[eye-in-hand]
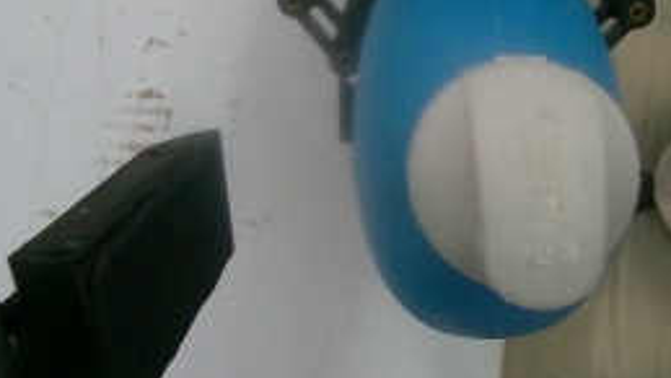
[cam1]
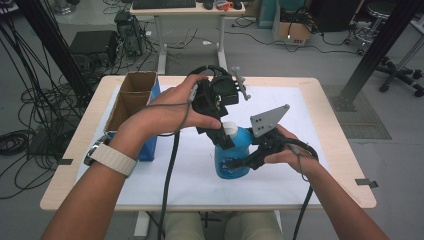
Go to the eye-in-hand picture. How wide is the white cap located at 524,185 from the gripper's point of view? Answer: It's about 0.030 m across.
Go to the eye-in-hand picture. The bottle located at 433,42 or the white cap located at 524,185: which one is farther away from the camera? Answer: The bottle is more distant.
